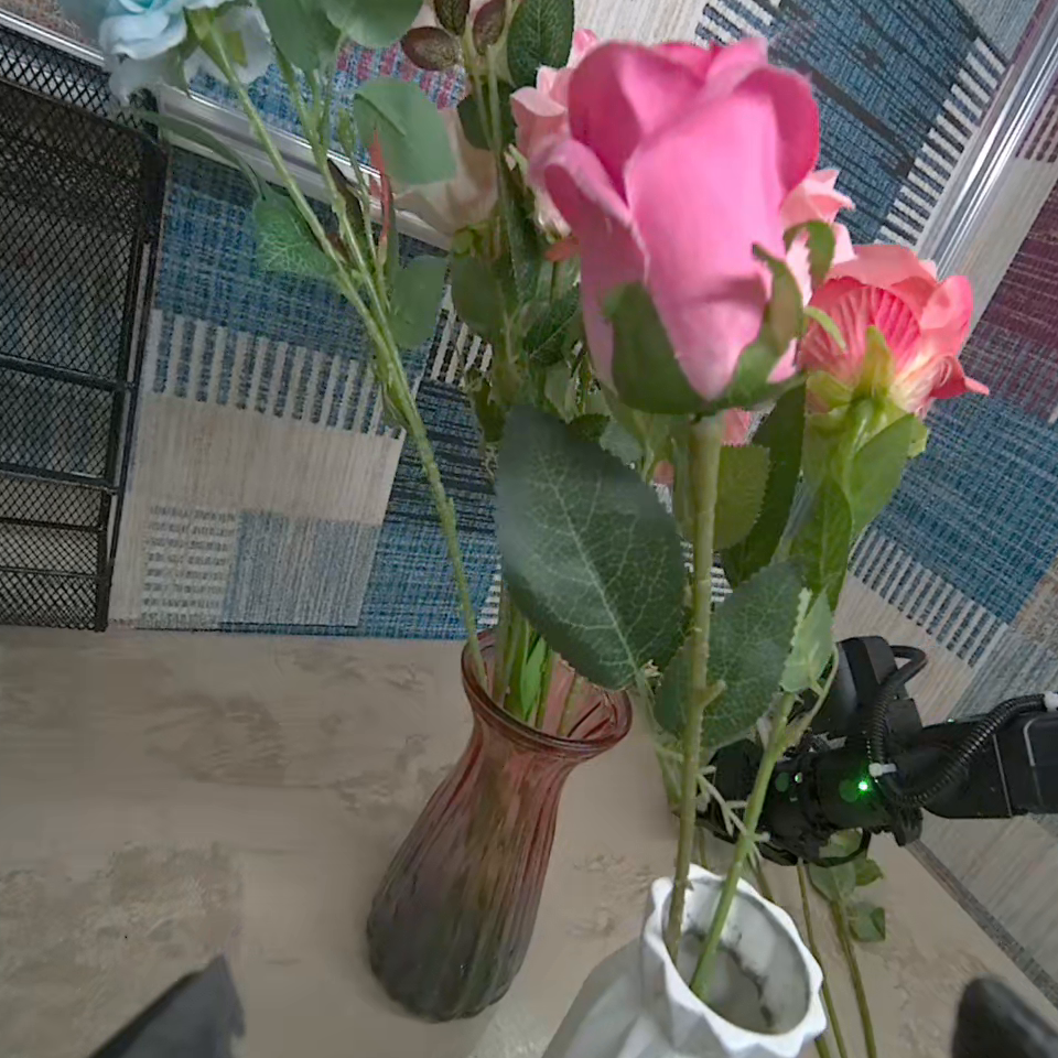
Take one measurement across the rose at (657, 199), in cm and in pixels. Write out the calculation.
Physical size ≈ 4.3 cm
Endpoints: (538, 160), (783, 240)
Size in the image = √((783 − 538)² + (240 − 160)²) = 258 px
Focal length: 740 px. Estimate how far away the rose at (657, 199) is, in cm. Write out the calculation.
Distance from the camera = focal length × physical size ÷ size in the image = 740 × 4.3 ÷ 258 = 12.3 cm
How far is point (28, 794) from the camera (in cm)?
47.3
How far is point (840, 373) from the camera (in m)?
0.298
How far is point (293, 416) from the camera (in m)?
0.642
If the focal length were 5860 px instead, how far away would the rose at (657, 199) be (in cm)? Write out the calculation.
Distance from the camera = focal length × physical size ÷ size in the image = 5860 × 4.3 ÷ 258 = 97.7 cm
